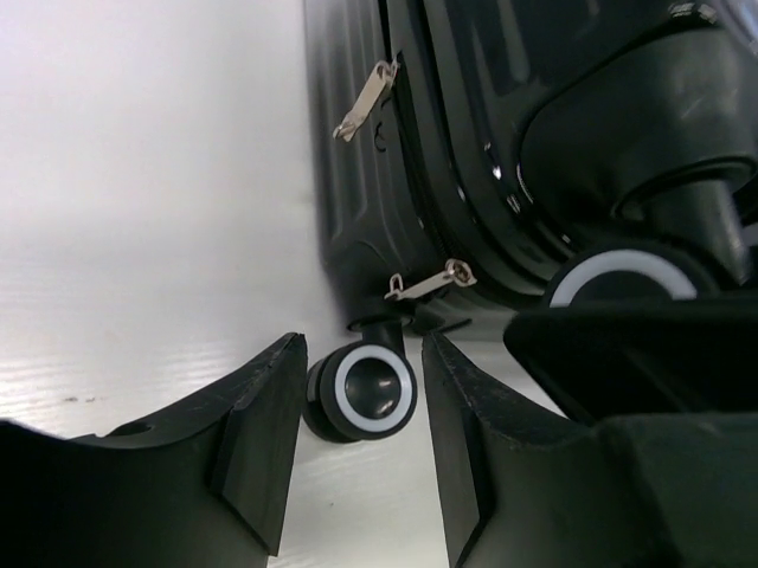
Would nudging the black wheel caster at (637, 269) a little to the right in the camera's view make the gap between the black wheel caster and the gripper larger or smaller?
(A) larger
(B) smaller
A

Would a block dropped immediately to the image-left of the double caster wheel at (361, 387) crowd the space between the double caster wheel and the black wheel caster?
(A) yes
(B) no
B

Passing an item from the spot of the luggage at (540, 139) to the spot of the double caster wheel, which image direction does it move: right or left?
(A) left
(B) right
A

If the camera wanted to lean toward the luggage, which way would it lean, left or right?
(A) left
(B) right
B

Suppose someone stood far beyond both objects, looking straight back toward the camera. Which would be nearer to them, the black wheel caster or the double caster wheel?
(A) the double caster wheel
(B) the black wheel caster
A

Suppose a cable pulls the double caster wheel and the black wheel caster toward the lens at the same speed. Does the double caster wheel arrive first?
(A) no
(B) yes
A

